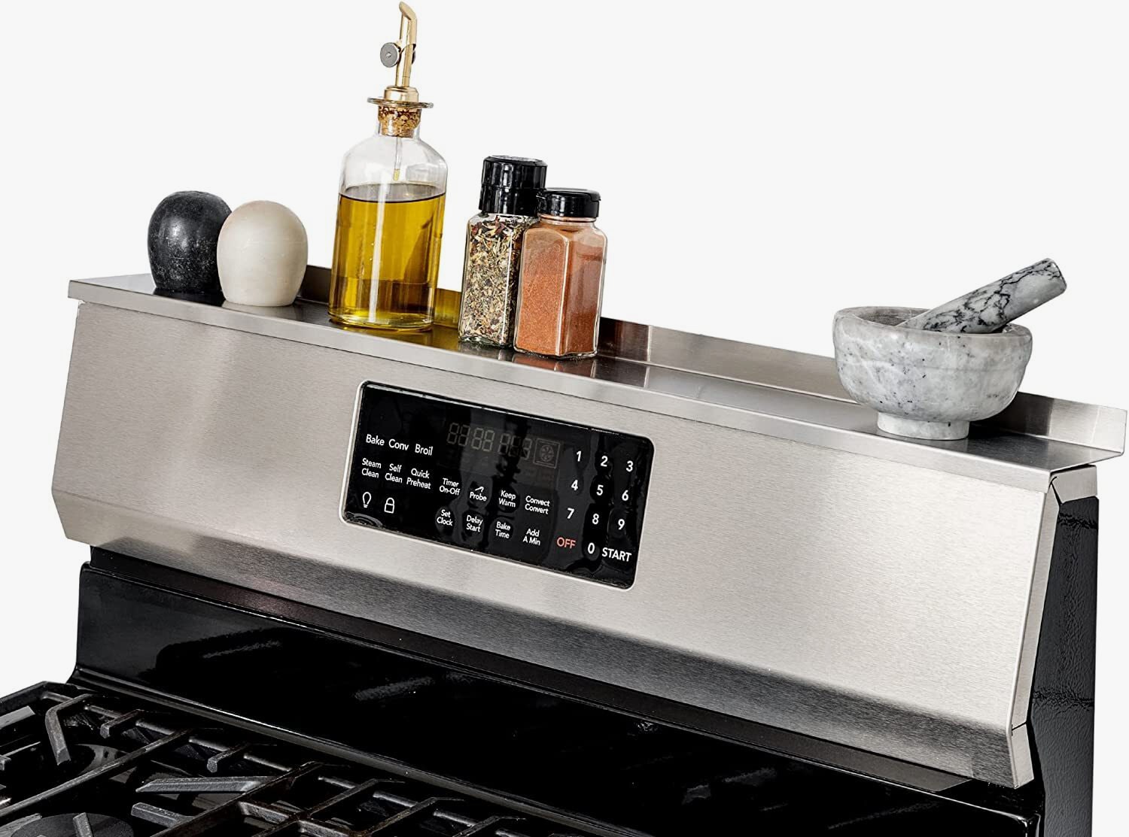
**Question:** Is the marble pestle more than 0.01 metres wide, edge to edge?
**Answer:** yes

**Question:** Along whichever side is longest, how long is the spice jar with dried herbs at pixel (497, 247) (m)?
**Answer:** 0.12 metres

**Question:** Does a 0.023 metres opening suffice to grasp the spice jar with red spice at pixel (561, 277) across its width?
**Answer:** no

**Question:** How far is the black marble egg at pixel (187, 243) from me, looking through this camera (m)?
**Answer:** 1.56 metres

